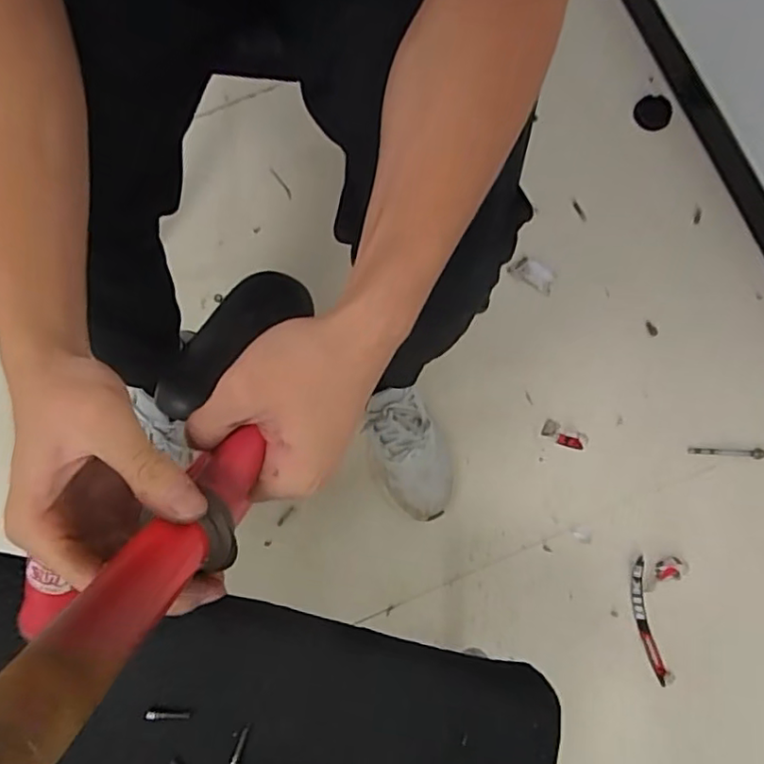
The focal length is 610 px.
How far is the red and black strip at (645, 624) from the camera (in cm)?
83.2
